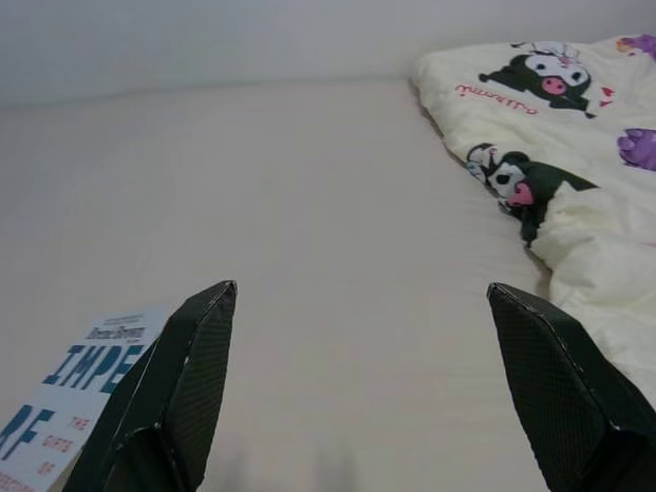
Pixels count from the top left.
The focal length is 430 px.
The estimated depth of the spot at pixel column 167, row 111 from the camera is 82.5 centimetres.
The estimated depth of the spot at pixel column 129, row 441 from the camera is 6.3 centimetres.
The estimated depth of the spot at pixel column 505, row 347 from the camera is 10.5 centimetres.
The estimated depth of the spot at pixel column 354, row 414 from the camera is 38.7 centimetres.
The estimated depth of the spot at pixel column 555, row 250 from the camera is 50.0 centimetres.
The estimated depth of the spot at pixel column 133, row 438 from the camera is 6.4 centimetres.
